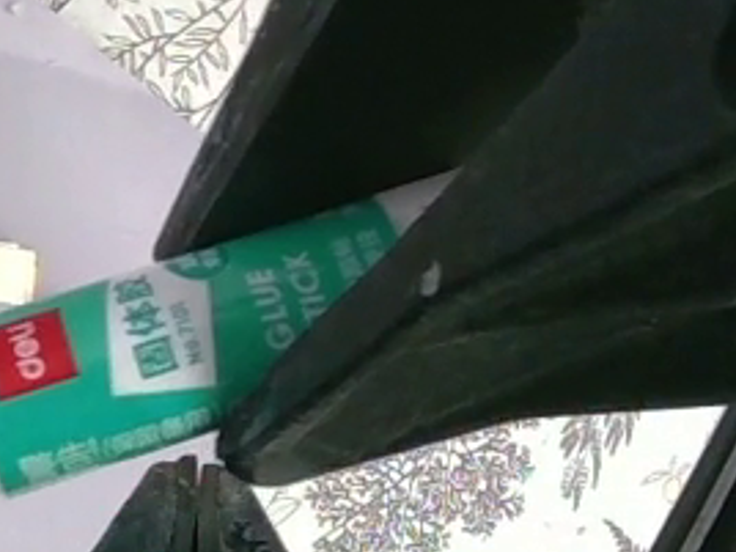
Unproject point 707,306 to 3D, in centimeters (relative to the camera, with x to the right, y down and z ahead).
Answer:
(2.8, 0.3, 10.3)

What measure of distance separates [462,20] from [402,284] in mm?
30

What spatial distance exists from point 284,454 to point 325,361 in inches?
0.65

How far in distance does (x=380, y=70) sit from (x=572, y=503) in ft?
0.881

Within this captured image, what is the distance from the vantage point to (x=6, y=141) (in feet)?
0.876

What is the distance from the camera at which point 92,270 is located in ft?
0.915

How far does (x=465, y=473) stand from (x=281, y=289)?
228 millimetres

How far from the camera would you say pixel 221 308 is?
12.1 centimetres

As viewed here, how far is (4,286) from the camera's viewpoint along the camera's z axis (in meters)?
0.266

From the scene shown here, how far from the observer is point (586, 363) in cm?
12.3

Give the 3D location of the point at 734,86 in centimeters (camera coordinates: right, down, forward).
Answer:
(2.1, -1.1, 7.4)

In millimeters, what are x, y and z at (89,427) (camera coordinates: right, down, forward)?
(-29, 16, 119)

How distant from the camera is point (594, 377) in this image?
0.124m

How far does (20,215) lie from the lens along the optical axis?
0.882 ft

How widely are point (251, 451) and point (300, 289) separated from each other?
1.8cm

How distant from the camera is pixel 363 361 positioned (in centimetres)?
10.7

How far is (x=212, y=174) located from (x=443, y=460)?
0.224m

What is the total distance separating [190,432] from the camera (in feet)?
0.408
